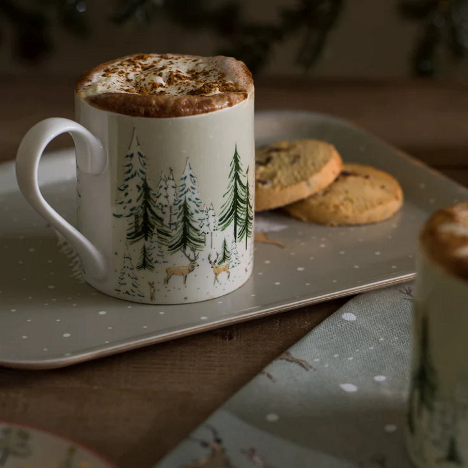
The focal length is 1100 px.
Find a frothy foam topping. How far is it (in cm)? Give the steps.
Position in the image: (168, 76)
Edges: (77, 83), (250, 75)
Size in the image = sqrt((250 - 77)**2 + (83 - 75)**2) = 173 px
True size ~ 7.6 cm
Depth = focal length * true size / size in the image = 1100 * 7.6 / 173 = 48.3 cm
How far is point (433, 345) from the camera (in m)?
0.371
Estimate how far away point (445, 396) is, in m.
0.372
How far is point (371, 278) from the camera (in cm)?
50.3
